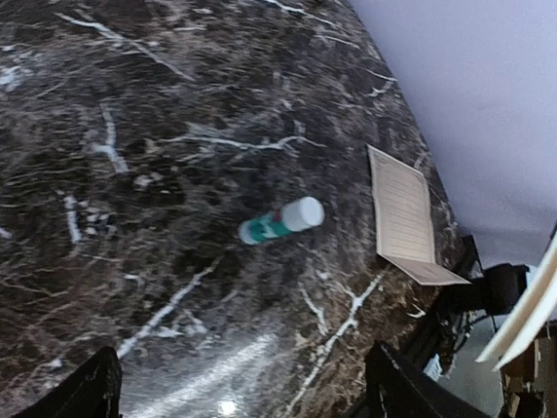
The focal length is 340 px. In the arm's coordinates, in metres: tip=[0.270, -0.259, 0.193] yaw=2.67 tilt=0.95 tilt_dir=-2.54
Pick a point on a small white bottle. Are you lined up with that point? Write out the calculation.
Small white bottle: pixel (302, 214)
Where the gripper would land if lowered vertically: (116, 329)
Error right in the picture ≈ 0.115 m
Error up in the picture ≈ 0.090 m
Picture right, in the arm's axes = (cos(yaw), sin(yaw)) = (cos(2.67), sin(2.67)) = (-0.891, 0.454)
Picture up, in the arm's axes = (-sin(yaw), cos(yaw)) = (-0.454, -0.891)
Move = error right × picture right + error up × picture up = 0.115 × (-0.891, 0.454) + 0.090 × (-0.454, -0.891) = (-0.143, -0.028) m
Goal = tip + move = (0.270, -0.259) + (-0.143, -0.028) = (0.127, -0.287) m
Distance to move = √((-0.143)² + (-0.028)²) = 0.146 m
Lined up (within 0.02 m)? 0.146 ≥ 0.02, so no
